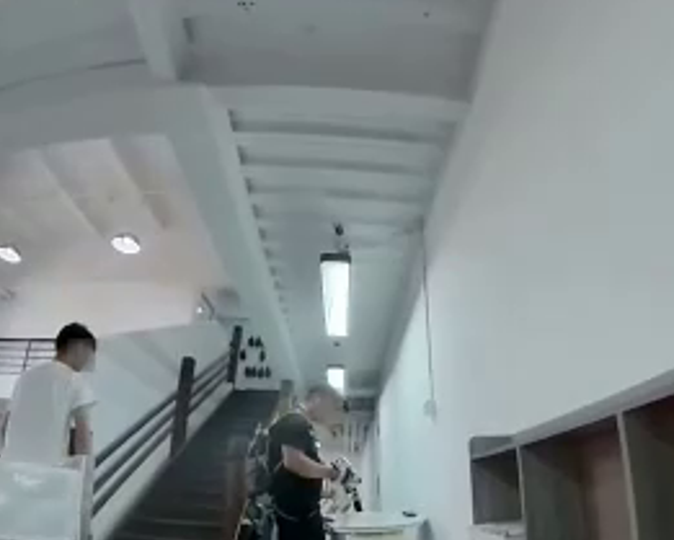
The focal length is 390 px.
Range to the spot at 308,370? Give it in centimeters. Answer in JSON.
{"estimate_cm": 473.1}
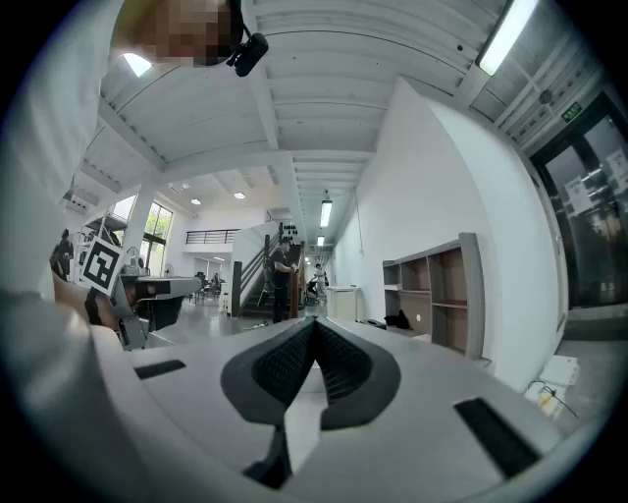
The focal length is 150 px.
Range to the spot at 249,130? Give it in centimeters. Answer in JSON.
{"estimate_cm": 154.1}
